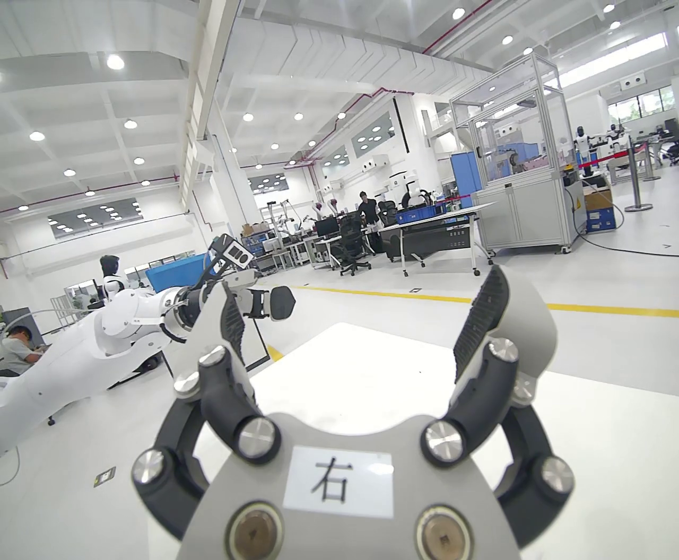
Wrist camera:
range to the spot at (525,264)	271 centimeters
the spot at (99,412) depth estimate	248 centimeters
depth to the spot at (128,205)	599 centimeters
the spot at (127,234) or the spot at (95,412) farther away	the spot at (127,234)
greater camera distance (the spot at (221,458), the spot at (496,58))	the spot at (496,58)
the spot at (525,264)–the spot at (128,205) distance	809 centimeters
direct distance the spot at (127,234)–the spot at (496,58)	905 centimeters
the spot at (95,412) to the spot at (99,412) dist	5 centimeters
